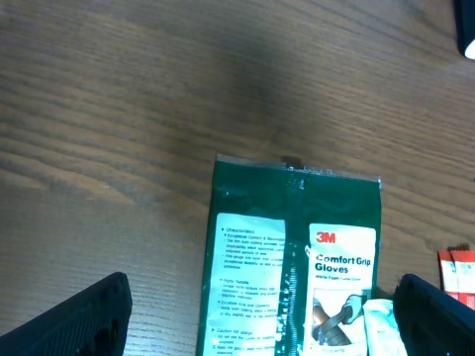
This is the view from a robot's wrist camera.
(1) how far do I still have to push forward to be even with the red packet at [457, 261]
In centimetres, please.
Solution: 14.3
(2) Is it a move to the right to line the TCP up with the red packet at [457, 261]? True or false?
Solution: true
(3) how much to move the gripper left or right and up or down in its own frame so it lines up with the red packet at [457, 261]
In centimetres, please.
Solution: right by 16.9 and down by 11.2
